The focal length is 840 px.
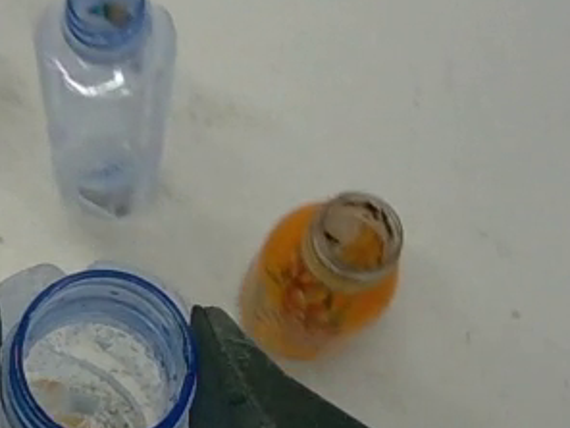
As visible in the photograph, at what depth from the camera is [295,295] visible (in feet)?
1.230

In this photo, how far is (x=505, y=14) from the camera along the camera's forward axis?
55.3cm

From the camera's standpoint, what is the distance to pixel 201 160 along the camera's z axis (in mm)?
475

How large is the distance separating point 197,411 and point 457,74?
437mm

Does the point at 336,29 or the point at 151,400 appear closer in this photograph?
the point at 151,400

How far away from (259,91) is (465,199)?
13.1 cm

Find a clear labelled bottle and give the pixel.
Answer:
(95, 417)

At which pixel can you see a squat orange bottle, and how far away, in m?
[322, 270], 0.360 m

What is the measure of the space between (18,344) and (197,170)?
1.131 ft

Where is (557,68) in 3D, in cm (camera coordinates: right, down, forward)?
(15.9, -8.8, 54.6)

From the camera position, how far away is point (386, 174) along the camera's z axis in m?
0.497

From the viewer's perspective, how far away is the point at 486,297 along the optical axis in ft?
1.588

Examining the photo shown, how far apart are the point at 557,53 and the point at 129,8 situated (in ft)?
1.093

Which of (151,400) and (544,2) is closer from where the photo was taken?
(151,400)

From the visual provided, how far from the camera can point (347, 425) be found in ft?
0.308

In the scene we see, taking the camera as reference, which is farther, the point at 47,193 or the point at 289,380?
the point at 47,193

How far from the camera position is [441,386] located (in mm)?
461

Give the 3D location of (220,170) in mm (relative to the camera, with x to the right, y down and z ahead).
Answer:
(-38, -24, 476)

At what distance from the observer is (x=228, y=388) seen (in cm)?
10.4
